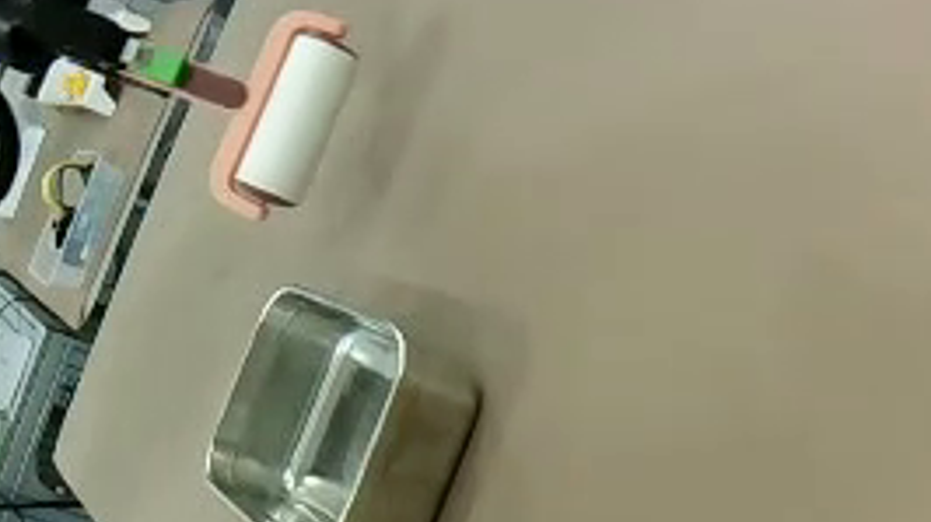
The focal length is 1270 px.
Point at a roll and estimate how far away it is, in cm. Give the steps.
Location: (288, 141)
Edges: (266, 195), (331, 44)
Span in pixels = sqrt((331 - 266)^2 + (195 - 44)^2) = 164 px
Real span: about 10.1 cm
Distance from the camera = focal length * real span / span in pixels = 1270 * 10.1 / 164 = 78.2 cm
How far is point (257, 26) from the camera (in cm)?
114.2
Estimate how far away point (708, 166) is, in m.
0.539
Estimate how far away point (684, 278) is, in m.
0.528
